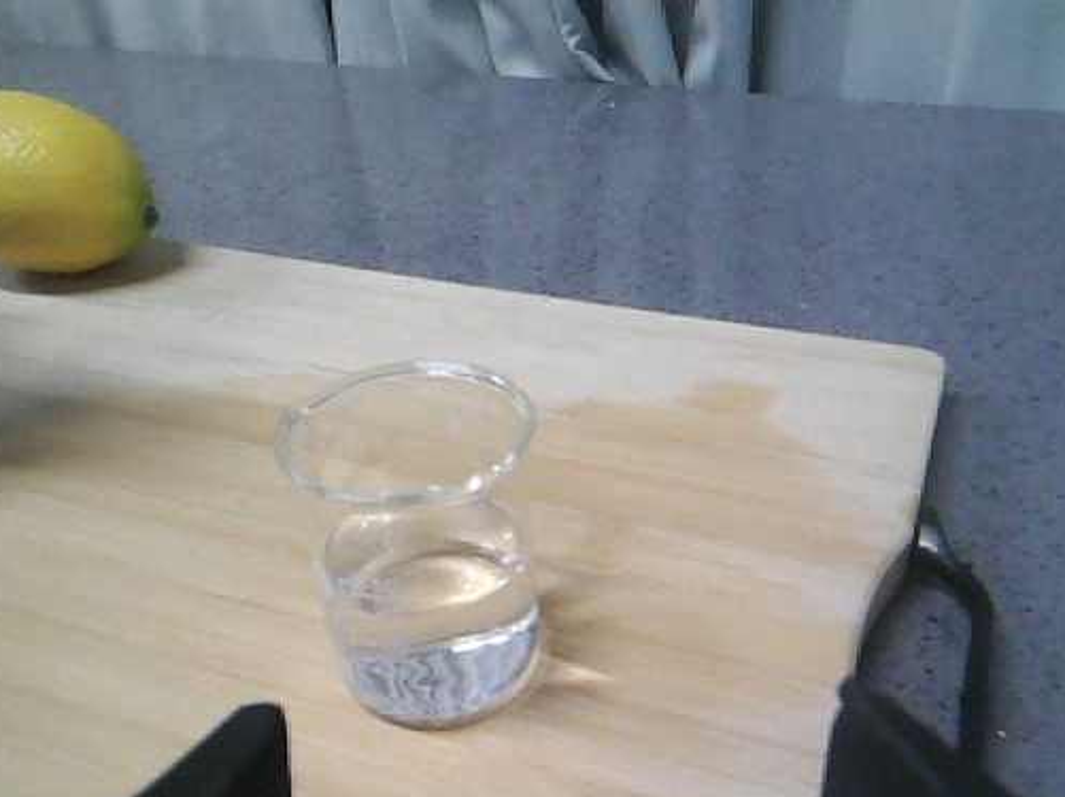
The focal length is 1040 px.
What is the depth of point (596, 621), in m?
0.236
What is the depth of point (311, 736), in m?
0.211
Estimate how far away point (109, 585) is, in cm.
25.2
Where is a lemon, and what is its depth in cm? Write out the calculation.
Location: (37, 181)
Endpoints: (6, 263), (60, 103)
Size in pixels = √((60 − 6)² + (263 − 103)²) = 169 px
Actual size ≈ 6.0 cm
Distance = focal length × actual size / size in pixels = 1040 × 6.0 / 169 = 36.9 cm
